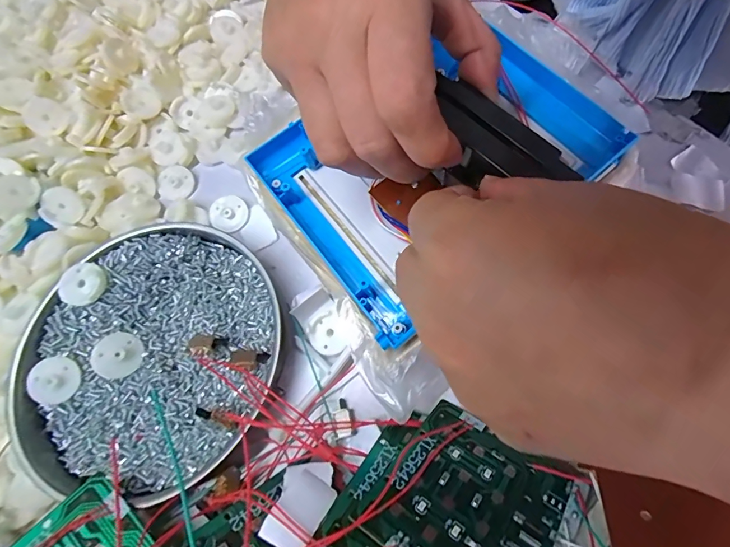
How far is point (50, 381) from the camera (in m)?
0.22
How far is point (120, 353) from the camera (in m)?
0.22
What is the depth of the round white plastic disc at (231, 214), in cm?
26.6
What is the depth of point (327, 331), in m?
0.23
